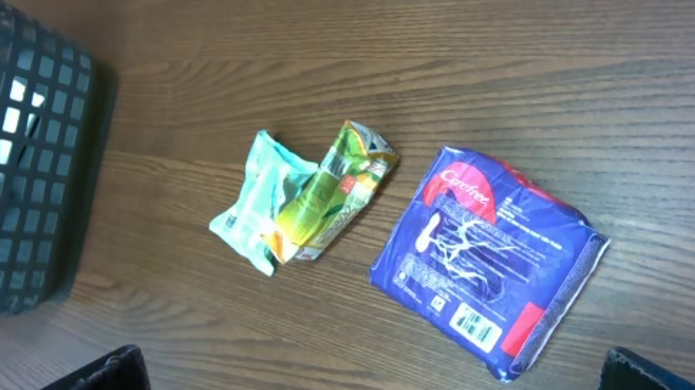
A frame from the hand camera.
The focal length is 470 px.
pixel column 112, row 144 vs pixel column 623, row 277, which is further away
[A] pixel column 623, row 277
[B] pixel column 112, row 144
[B]

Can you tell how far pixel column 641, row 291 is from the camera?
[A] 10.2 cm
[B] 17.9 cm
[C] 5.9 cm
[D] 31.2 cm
[D]

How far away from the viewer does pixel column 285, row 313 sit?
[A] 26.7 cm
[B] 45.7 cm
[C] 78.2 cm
[B]

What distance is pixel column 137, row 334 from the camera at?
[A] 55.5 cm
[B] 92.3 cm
[A]

